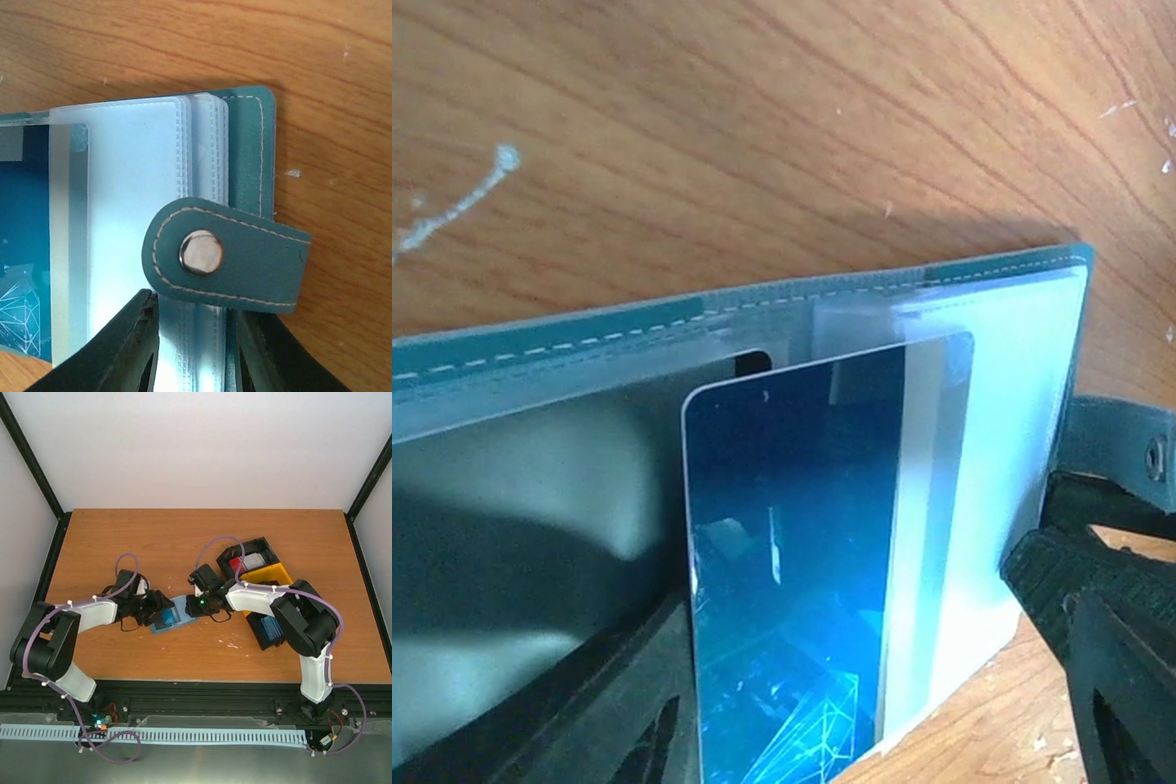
How far apart are the fingertips and the blue credit card at (796, 540)? Answer in centimetres. Answer in a sentence. The blue credit card at (796, 540) is 1.8 cm away.
